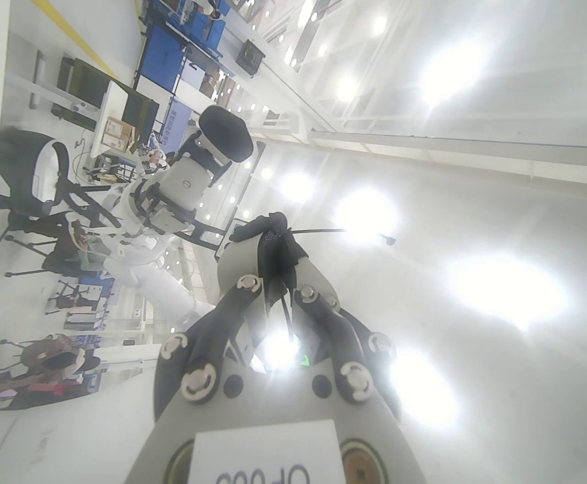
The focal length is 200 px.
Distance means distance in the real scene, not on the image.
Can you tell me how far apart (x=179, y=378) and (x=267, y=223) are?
0.079 meters

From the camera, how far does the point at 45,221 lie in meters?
2.150

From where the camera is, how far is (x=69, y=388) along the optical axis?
2798 millimetres

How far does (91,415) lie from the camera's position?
33.0 cm

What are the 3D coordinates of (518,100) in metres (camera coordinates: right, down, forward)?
(3.876, -2.295, 3.350)

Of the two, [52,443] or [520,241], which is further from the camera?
[520,241]

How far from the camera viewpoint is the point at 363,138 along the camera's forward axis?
504.3 centimetres

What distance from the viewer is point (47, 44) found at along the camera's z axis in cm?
183.9

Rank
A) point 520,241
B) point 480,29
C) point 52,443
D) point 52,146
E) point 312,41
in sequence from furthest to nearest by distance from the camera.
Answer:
point 312,41, point 480,29, point 520,241, point 52,146, point 52,443

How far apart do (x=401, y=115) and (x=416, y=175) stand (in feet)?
4.860

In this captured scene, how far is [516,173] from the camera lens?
136.57 inches

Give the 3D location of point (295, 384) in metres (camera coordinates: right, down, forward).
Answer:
(0.004, 0.043, 0.061)

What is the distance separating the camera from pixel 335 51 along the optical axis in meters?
5.577

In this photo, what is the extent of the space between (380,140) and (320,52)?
3.449m

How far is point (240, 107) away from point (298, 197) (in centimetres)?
364.1

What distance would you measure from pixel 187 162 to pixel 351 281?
541.9 cm

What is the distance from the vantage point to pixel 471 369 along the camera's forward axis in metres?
3.681

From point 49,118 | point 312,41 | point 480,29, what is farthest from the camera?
point 312,41

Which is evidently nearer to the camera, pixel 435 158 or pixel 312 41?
pixel 435 158

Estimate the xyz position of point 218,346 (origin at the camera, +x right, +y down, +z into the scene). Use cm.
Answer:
(-2.1, 3.6, 6.9)

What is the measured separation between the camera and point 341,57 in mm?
5565

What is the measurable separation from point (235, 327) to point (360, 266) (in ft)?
17.657

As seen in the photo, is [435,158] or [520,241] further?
[435,158]
